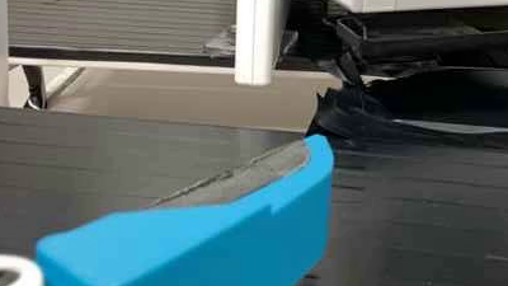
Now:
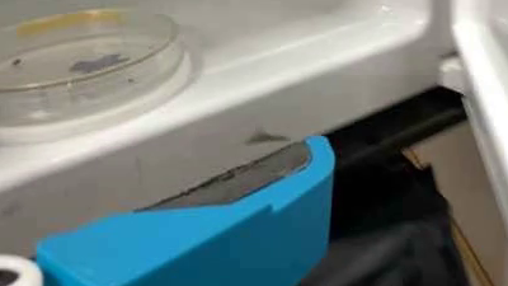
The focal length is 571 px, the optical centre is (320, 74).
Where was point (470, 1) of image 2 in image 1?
out of view
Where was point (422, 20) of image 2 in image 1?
out of view
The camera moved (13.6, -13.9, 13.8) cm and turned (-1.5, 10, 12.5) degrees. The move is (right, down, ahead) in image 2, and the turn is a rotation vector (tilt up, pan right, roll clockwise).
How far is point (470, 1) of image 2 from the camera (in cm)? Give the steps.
In image 1: out of view, so can't triangulate
Depth ≈ 25.8 cm
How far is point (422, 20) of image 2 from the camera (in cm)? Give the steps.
In image 1: out of view, so can't triangulate
Depth ≈ 26.8 cm
